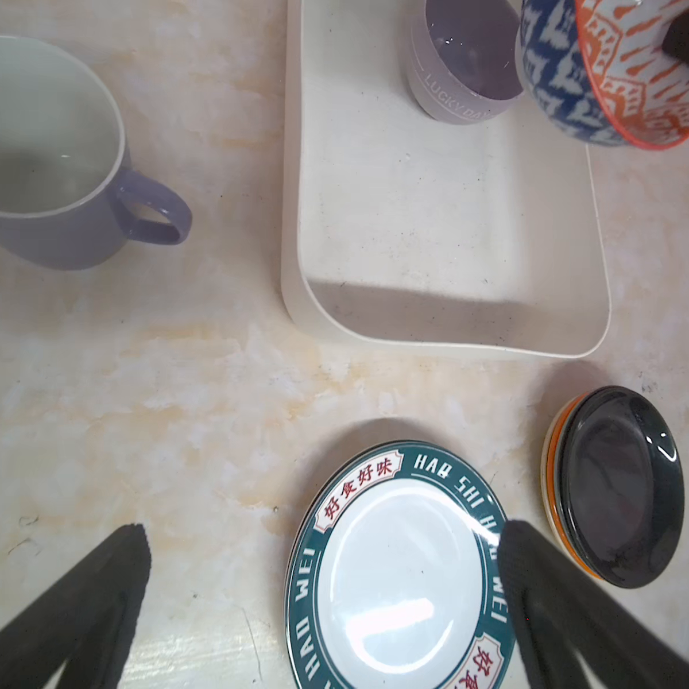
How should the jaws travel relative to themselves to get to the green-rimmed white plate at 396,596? 5.9 centimeters right / 20.1 centimeters down / 10.8 centimeters forward.
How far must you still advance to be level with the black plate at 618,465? 19.2 centimeters.
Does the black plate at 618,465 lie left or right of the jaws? Right.
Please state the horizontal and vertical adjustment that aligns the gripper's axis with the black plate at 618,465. 27.1 centimeters right / 16.7 centimeters down.
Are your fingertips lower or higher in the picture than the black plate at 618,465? Lower.
